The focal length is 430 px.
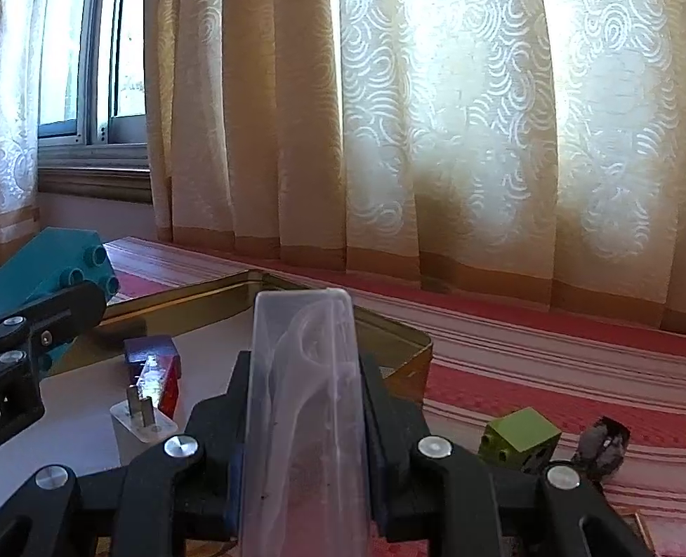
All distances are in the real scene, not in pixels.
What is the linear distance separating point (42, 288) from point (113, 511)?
10.9 cm

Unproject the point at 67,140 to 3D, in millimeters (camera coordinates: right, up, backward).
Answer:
(-644, 321, -828)

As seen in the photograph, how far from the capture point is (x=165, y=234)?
0.648 meters

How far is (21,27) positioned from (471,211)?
0.967 meters

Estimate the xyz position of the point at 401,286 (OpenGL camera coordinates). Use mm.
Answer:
(71, -10, -520)

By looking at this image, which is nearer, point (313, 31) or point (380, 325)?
point (380, 325)

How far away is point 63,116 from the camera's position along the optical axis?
83.0 centimetres

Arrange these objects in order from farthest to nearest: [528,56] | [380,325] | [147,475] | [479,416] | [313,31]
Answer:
[313,31] > [528,56] > [380,325] > [479,416] > [147,475]

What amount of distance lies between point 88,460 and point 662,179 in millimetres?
550

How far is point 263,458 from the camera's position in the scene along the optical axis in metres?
0.082

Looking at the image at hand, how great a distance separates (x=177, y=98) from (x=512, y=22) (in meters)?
0.458

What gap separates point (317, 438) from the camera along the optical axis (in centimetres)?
8.5

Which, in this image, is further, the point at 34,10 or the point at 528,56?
the point at 34,10

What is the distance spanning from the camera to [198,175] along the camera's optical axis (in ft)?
1.896

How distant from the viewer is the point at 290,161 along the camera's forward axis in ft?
1.685

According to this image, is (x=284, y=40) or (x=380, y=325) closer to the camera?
(x=380, y=325)

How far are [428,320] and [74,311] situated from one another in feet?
1.172

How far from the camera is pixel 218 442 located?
0.261 ft

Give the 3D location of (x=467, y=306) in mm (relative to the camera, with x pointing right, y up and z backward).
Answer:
(140, -32, -473)

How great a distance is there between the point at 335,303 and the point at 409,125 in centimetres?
41.2

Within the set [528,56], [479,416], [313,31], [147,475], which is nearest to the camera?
[147,475]

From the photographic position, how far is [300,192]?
0.525 m

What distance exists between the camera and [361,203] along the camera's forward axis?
0.499m
